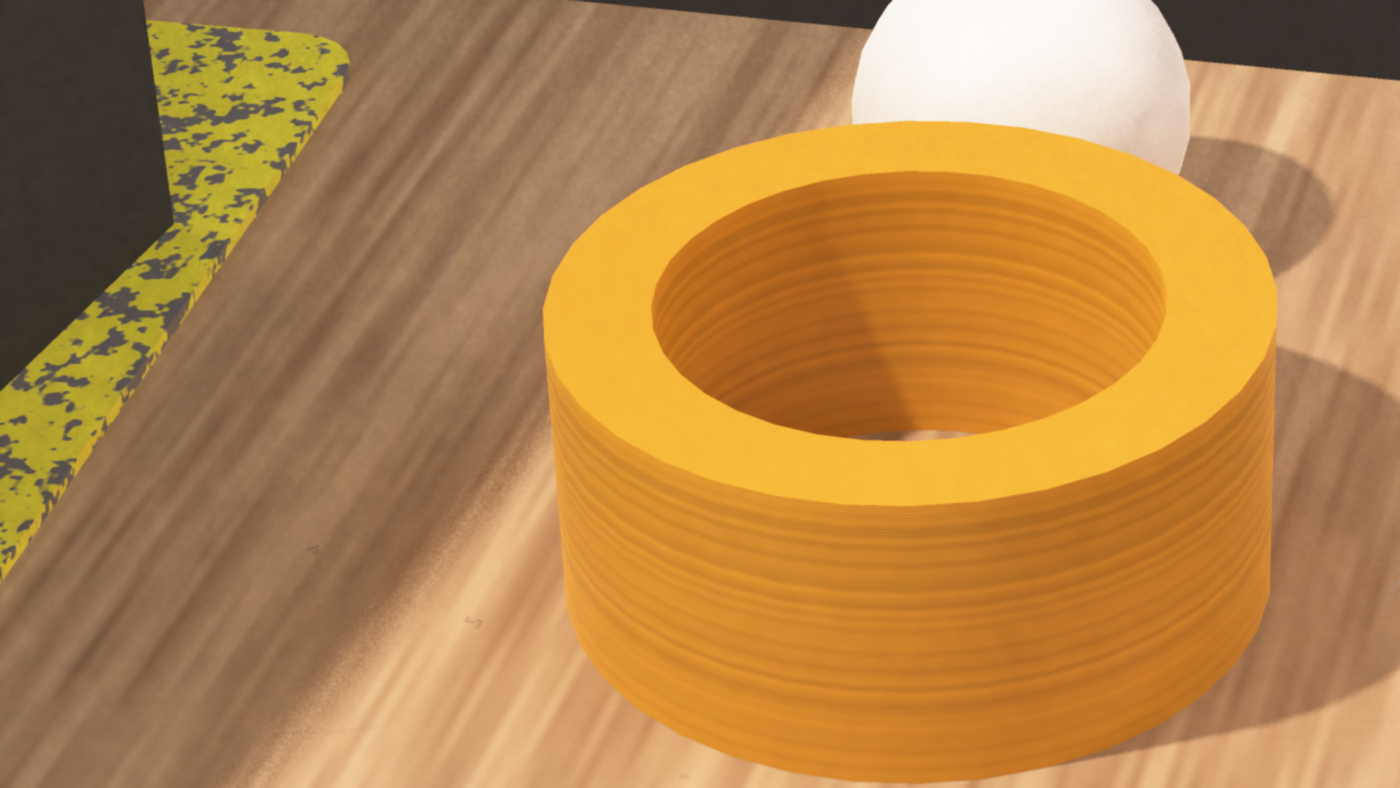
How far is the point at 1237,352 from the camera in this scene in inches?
23.80

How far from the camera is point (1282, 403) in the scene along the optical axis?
26.79 inches

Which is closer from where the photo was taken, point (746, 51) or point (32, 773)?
point (32, 773)

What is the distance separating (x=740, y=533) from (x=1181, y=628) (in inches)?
2.67

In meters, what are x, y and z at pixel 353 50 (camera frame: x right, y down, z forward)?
(-0.066, -0.065, 0.799)

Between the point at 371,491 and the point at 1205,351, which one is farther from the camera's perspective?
the point at 371,491

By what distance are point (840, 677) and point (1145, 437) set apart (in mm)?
55

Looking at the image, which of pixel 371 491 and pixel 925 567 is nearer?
pixel 925 567

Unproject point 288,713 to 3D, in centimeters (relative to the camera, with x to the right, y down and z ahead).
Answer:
(-6.1, 4.7, 62.4)

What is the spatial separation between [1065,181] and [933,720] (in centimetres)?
9.7

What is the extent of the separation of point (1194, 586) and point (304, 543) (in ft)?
0.475

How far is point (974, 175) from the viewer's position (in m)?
0.652

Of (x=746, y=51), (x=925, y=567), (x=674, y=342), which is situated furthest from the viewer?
(x=746, y=51)

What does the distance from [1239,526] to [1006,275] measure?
69mm

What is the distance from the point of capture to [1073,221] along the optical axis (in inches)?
25.43

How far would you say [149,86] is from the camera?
726 mm

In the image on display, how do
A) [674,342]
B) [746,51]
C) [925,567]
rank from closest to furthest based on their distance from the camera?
[925,567], [674,342], [746,51]

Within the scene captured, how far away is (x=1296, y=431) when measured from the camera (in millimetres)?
673

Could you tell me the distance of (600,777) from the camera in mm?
607

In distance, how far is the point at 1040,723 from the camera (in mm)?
599

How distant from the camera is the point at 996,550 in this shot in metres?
0.581

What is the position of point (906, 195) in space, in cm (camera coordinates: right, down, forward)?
(3.2, -3.1, 65.6)

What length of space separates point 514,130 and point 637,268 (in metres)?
0.142
